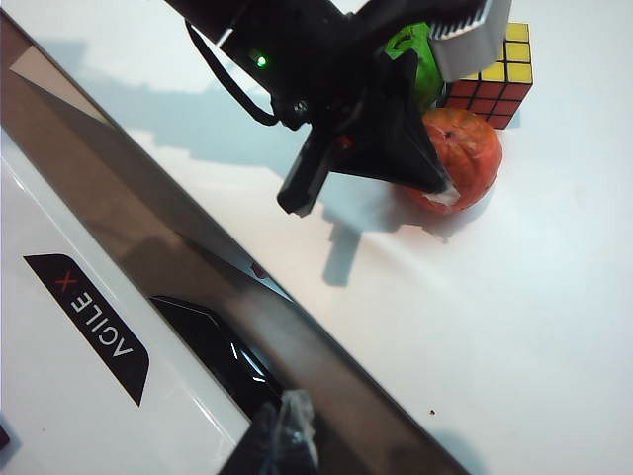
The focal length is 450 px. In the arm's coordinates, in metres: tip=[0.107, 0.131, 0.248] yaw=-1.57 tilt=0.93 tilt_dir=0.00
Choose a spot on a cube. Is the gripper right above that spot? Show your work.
Cube: pixel (493, 93)
Spot straight below the gripper: (324, 414)
Gap right in the image ~ 0.130 m
Gap up in the image ~ 0.224 m
Image right, in the arm's axes = (cos(yaw), sin(yaw)) = (cos(-1.57), sin(-1.57)) = (0.001, -1.000)
Image up, in the arm's axes = (-sin(yaw), cos(yaw)) = (1.000, 0.001)
Move = gap right * image right + gap up * image up = 0.130 * (0.001, -1.000) + 0.224 * (1.000, 0.001) = (0.224, -0.130) m
Goal = tip + move = (0.107, 0.131) + (0.224, -0.130) = (0.331, 0.001) m
Length of the move = sqrt(0.224**2 + (-0.130)**2) = 0.259 m
Lined up (within 0.02 m)? 0.259 >= 0.02, so no
